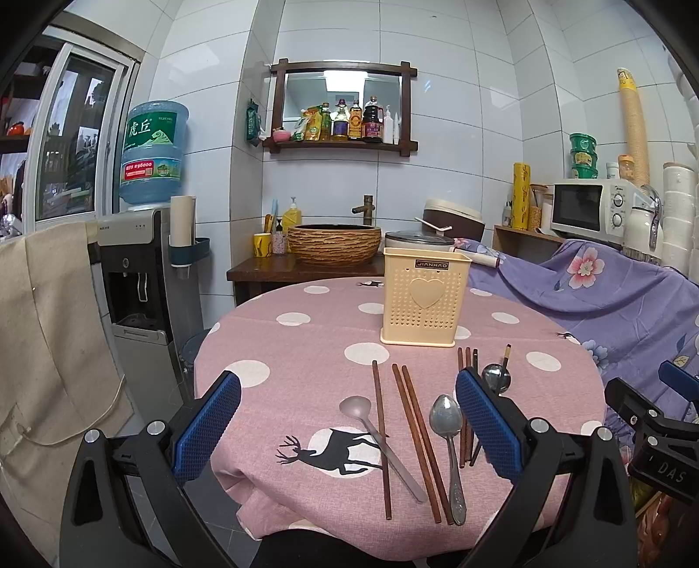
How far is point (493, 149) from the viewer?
3.957 feet

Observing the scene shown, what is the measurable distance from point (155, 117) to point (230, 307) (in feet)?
2.665

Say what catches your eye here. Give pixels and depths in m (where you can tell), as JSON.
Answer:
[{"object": "window", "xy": [74, 140]}, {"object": "microwave", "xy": [588, 208]}, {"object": "woven basin", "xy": [334, 245], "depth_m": 0.938}, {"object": "dark wooden shelf", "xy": [350, 144], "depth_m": 1.151}, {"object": "water dispenser", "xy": [131, 280]}]

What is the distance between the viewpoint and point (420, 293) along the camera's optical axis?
1.361 ft

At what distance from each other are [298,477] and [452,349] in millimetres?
333

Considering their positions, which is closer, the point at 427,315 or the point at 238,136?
the point at 427,315

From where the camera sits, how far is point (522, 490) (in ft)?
0.130

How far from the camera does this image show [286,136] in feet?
3.628

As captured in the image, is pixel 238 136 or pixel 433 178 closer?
pixel 238 136

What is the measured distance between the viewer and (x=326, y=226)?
1238mm

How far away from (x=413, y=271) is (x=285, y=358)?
0.238 meters

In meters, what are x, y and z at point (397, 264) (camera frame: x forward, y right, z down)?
(0.405, 0.074, -0.046)

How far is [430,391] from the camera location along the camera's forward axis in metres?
0.326

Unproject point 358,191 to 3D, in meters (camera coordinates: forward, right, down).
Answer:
(1.288, 0.044, -0.517)

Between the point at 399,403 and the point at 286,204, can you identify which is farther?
the point at 286,204

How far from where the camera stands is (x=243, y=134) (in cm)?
92.2

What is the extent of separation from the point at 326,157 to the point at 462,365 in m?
1.202

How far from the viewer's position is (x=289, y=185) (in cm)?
127.0
